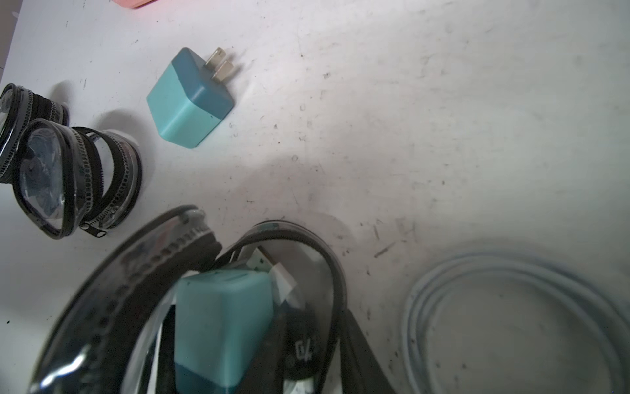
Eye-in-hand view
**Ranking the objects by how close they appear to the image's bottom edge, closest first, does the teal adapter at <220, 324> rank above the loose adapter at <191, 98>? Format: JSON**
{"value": "yes"}

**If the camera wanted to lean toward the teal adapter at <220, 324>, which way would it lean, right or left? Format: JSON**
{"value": "left"}

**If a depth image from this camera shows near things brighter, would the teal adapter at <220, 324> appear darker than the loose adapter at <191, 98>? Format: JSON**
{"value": "no"}

